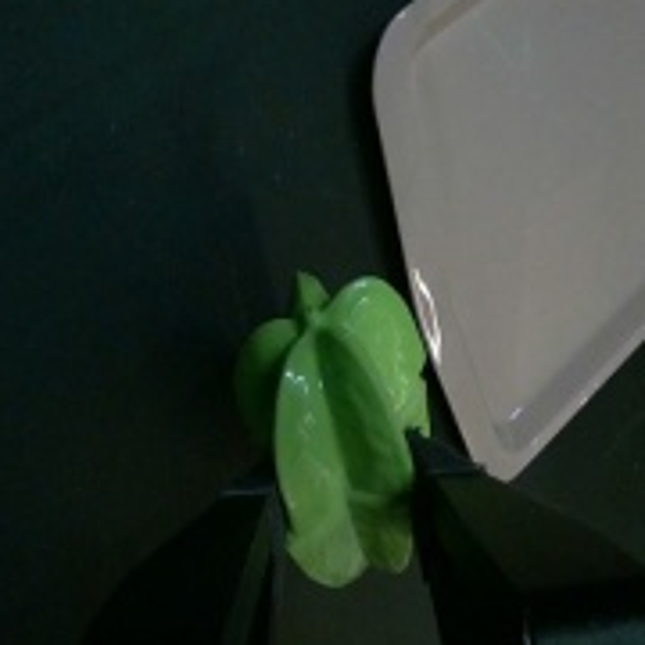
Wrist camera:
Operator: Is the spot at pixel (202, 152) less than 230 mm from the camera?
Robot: yep
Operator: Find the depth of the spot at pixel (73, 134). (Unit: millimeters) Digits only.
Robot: 151
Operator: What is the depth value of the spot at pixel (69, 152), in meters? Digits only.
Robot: 0.151
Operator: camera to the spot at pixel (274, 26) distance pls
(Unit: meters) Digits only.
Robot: 0.168
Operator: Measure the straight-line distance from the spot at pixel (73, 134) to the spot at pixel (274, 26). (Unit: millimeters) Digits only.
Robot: 61
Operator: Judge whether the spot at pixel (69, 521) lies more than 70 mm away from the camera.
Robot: yep
